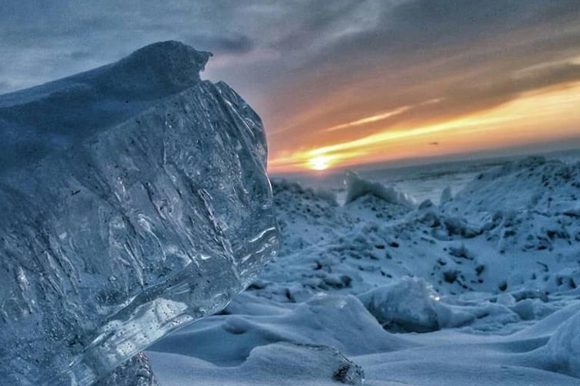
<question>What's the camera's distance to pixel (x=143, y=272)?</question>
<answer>1.84 m</answer>
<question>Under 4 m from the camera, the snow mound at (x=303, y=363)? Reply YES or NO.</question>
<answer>YES</answer>
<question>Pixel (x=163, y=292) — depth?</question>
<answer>1.86 m</answer>
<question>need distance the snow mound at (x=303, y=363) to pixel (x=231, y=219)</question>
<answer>0.65 m</answer>
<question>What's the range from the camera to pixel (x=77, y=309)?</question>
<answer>1.80 m</answer>
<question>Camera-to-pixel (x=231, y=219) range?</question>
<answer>1.92 m</answer>
